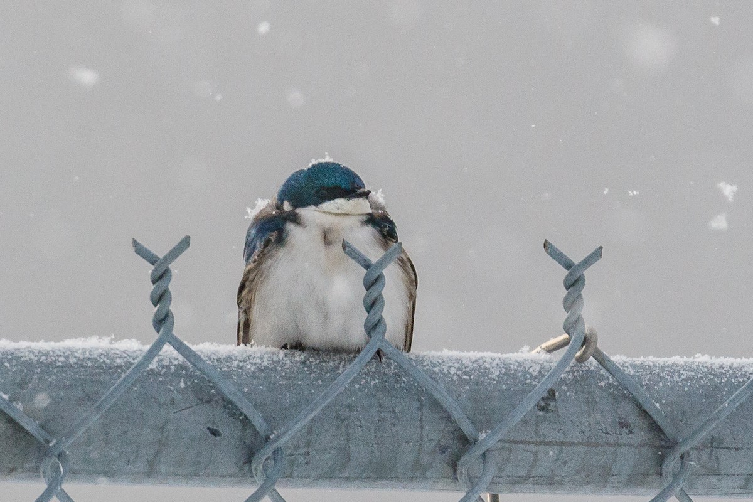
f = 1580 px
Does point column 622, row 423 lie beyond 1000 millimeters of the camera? nope
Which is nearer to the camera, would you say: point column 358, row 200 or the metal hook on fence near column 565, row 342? metal hook on fence near column 565, row 342
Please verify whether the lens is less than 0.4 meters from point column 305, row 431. nope
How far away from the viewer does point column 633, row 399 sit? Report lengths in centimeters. 54.7
